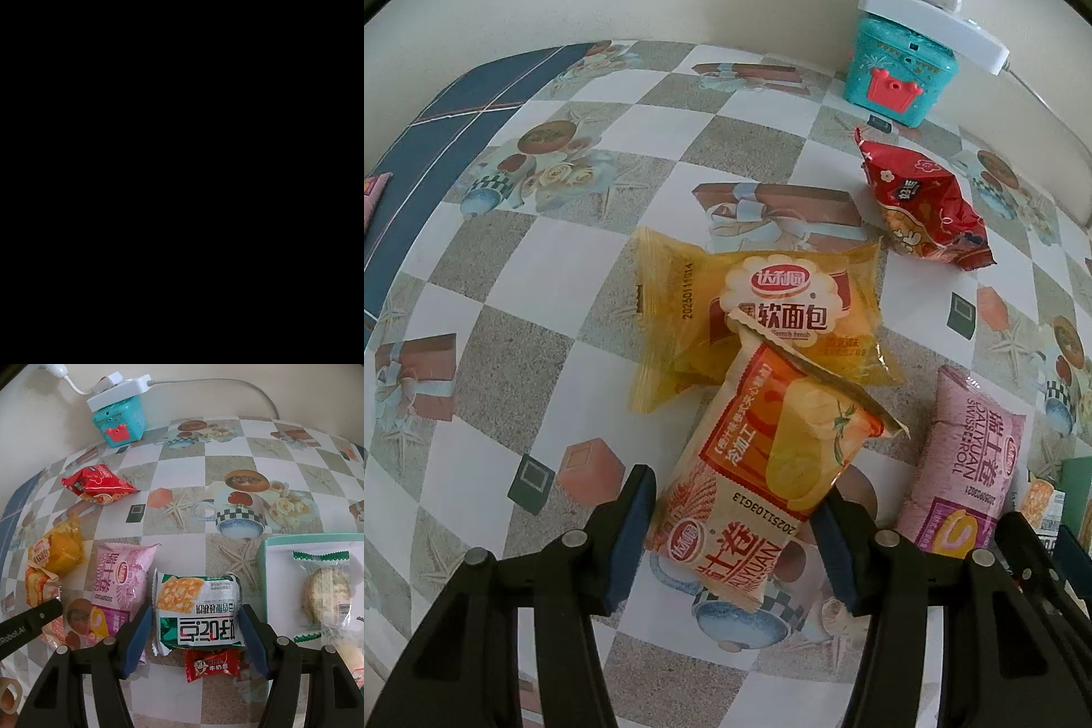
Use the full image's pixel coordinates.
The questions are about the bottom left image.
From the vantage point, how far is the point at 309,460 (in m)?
0.18

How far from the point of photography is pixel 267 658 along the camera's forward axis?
57mm

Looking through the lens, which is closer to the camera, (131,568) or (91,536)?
(131,568)

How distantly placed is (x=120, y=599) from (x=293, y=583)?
0.14 metres

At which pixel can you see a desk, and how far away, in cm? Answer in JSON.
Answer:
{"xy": [181, 456], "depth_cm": 22.1}

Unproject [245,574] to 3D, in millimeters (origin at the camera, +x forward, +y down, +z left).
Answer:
(139, 24, -55)

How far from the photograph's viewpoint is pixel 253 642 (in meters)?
0.07

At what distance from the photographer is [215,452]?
213 millimetres

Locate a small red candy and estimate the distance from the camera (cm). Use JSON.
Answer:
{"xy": [212, 665], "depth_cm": 10.1}

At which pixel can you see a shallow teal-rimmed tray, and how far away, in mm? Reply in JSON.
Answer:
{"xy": [331, 538], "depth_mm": 112}

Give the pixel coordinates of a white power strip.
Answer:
[119,392]

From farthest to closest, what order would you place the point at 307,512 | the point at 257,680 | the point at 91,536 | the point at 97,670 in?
the point at 91,536
the point at 307,512
the point at 257,680
the point at 97,670

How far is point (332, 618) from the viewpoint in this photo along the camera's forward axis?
86mm

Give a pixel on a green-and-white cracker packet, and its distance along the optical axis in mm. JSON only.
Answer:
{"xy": [198, 607], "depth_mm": 110}

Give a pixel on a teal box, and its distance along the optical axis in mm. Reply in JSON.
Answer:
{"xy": [119, 423], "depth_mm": 227}

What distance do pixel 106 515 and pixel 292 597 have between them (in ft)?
0.72

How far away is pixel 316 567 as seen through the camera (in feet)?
0.38

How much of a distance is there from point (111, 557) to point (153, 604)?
0.174 feet

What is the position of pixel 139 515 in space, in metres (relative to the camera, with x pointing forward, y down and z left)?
(0.187, -0.034, 0.048)

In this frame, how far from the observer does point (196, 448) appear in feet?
0.74

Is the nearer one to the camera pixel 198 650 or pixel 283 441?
pixel 198 650

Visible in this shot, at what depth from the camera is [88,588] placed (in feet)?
0.54

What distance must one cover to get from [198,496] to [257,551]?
8.7 centimetres
